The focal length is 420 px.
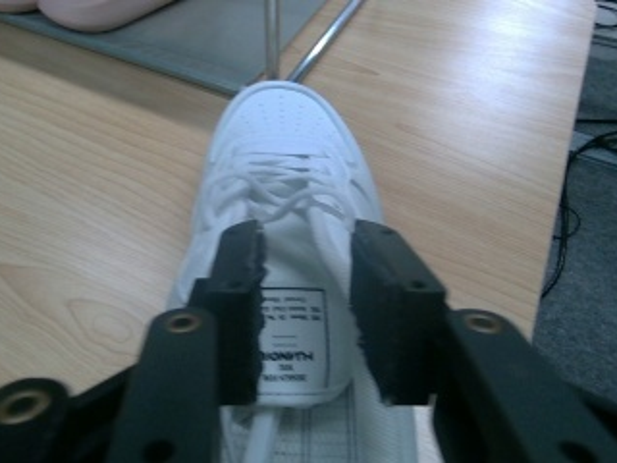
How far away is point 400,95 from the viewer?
34.4 cm

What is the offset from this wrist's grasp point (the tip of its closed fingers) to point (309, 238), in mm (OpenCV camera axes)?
(1, -4, 62)

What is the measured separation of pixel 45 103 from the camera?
325 mm

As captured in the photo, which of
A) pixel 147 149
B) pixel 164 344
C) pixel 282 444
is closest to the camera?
pixel 164 344

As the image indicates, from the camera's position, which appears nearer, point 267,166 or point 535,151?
point 267,166

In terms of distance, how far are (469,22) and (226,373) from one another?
430 mm

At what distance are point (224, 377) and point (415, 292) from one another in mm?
39

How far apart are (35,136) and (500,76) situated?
376 millimetres

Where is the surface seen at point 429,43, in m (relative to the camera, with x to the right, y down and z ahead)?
(0.107, -0.169, 0.385)

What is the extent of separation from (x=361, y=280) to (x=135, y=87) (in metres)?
0.318

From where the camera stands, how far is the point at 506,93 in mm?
349

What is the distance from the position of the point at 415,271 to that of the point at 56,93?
14.24 inches

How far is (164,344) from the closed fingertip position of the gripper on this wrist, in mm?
54

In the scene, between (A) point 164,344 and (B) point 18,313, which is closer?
(A) point 164,344

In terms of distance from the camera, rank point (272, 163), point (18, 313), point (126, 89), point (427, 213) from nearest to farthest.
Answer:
point (272, 163) → point (18, 313) → point (427, 213) → point (126, 89)

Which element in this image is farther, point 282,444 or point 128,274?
point 128,274

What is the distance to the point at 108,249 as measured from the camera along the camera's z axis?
0.250 m

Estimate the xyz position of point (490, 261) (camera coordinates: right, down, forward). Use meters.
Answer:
(0.107, 0.018, 0.259)

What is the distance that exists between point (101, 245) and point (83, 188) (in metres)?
0.053

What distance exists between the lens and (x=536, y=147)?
1.034 ft

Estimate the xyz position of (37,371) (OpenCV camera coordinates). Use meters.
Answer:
(-0.142, 0.074, 0.207)

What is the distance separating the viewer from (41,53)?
0.363 metres

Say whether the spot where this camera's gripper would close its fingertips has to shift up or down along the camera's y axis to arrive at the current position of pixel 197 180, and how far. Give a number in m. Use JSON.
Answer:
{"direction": "up", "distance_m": 0.042}

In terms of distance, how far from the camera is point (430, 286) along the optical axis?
3.07 inches

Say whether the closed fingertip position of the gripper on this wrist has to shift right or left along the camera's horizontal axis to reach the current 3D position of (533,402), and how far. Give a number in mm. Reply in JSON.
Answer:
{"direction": "right", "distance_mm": 30}

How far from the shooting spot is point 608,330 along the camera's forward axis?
2.992ft

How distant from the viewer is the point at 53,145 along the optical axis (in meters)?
0.299
